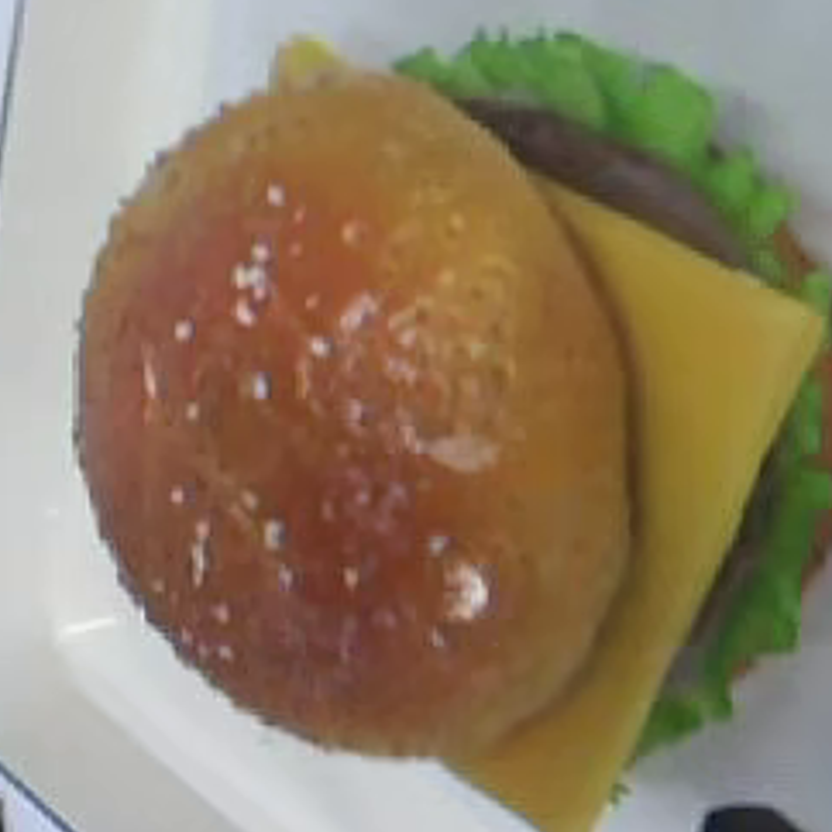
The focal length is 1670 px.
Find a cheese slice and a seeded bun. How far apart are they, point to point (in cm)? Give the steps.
Cheese slice: at (723, 348), depth ≈ 19.7 cm
Seeded bun: at (355, 376), depth ≈ 19.8 cm
Gap across the image ≈ 4.3 cm
Depth gap = 19.8 - 19.7 = 0.1 cm
Straight-line distance = sqrt(gap across the image^2 + depth gap^2) = sqrt(4.3^2 + 0.1^2) = 4.3 cm
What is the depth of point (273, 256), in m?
0.202
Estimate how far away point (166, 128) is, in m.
0.324
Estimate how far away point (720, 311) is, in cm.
19.6
